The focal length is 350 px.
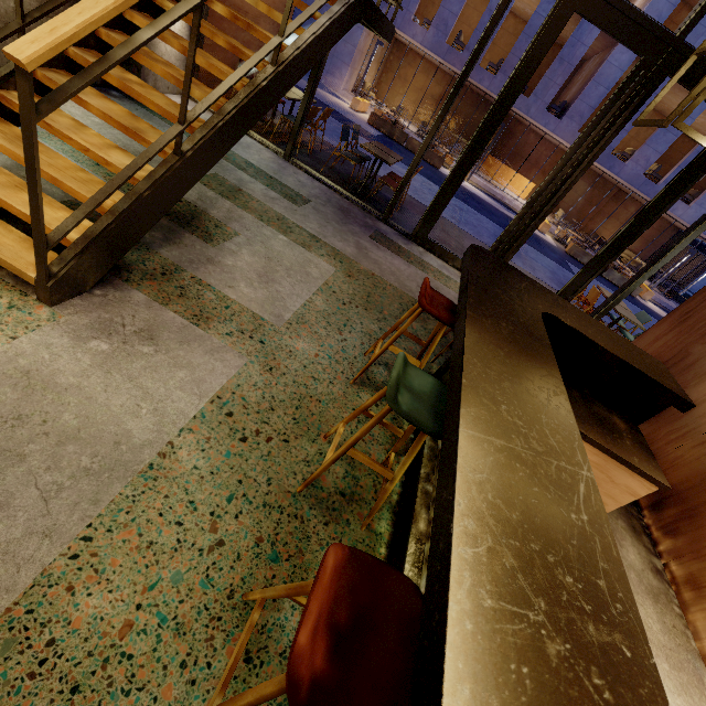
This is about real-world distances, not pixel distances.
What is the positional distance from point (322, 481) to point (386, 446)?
0.63 metres

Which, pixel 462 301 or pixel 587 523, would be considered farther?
pixel 462 301

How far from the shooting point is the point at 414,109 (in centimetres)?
2503

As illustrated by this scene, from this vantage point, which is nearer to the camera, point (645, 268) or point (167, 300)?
point (167, 300)

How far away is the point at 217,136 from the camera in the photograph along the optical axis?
267 centimetres

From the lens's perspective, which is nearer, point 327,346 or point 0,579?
point 0,579

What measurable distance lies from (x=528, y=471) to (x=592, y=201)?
30779mm

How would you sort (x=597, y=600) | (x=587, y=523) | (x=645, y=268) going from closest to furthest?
(x=597, y=600) < (x=587, y=523) < (x=645, y=268)

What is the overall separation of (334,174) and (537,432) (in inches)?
267

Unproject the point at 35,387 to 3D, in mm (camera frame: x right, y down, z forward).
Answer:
(-1623, 178, 1807)

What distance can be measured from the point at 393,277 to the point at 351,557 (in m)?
4.15

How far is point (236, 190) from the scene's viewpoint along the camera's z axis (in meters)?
4.45

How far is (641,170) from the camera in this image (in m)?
17.9

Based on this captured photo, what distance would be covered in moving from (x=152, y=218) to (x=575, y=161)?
554 centimetres

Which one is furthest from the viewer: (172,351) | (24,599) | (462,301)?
(172,351)

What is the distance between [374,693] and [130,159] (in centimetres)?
319

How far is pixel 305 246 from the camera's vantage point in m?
4.24

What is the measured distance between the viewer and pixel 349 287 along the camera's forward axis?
4.04 meters

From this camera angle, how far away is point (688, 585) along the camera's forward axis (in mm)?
2914

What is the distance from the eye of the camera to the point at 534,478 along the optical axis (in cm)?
118

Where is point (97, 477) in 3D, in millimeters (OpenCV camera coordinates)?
(-1202, 584, 1662)

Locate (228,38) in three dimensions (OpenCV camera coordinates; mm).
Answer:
(-1049, -2663, 2984)

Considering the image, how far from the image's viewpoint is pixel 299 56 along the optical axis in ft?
10.1
